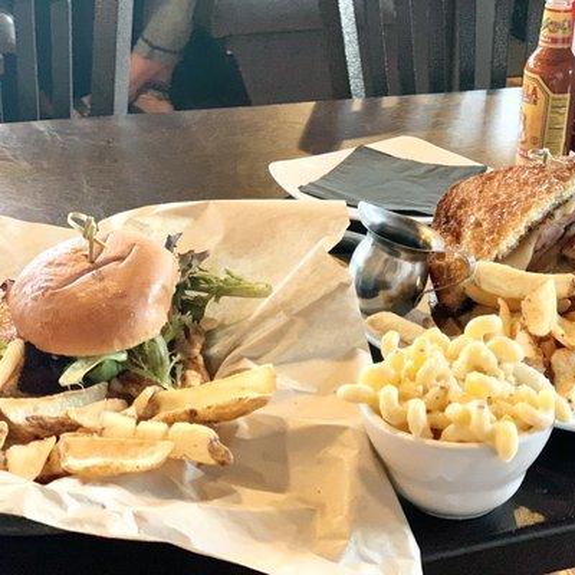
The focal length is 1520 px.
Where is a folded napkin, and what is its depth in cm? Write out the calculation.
Location: (388, 181)
Endpoints: (301, 186), (486, 168)
Span in the image = √((486 - 301)² + (186 - 168)²) = 186 px
Real span ≈ 15.4 cm
Depth = focal length × real span / span in the image = 1520 × 15.4 / 186 = 125.8 cm
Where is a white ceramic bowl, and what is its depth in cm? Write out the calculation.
Location: (450, 469)
Endpoints: (378, 453), (522, 480)
Span in the image = √((522 - 378)² + (480 - 453)²) = 147 px
Real span ≈ 7.9 cm
Depth = focal length × real span / span in the image = 1520 × 7.9 / 147 = 81.7 cm
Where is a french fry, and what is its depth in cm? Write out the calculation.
Location: (174, 433)
Endpoints: (101, 420), (230, 453)
Span in the image = √((230 - 101)² + (453 - 420)²) = 133 px
Real span ≈ 7.3 cm
Depth = focal length × real span / span in the image = 1520 × 7.3 / 133 = 83.4 cm
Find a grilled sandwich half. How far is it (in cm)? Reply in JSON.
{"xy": [512, 217], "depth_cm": 103.5}
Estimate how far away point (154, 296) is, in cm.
91.9
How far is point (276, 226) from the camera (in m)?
1.055
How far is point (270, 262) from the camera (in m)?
1.033
